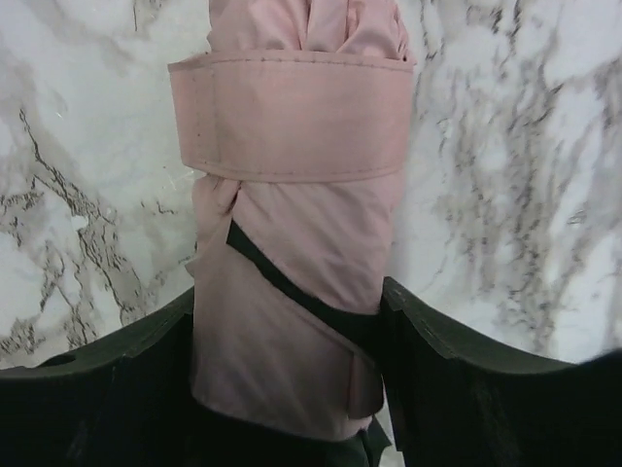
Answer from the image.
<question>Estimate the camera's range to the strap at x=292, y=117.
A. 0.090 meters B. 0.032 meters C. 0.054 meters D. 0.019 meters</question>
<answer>A. 0.090 meters</answer>
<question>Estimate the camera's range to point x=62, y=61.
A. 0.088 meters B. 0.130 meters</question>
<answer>B. 0.130 meters</answer>
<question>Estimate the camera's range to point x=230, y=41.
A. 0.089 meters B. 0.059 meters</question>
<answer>A. 0.089 meters</answer>
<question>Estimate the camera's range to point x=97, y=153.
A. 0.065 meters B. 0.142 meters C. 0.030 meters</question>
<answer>B. 0.142 meters</answer>
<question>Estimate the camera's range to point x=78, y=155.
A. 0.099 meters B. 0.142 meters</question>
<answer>B. 0.142 meters</answer>
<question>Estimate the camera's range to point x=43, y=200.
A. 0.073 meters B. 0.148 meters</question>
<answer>B. 0.148 meters</answer>
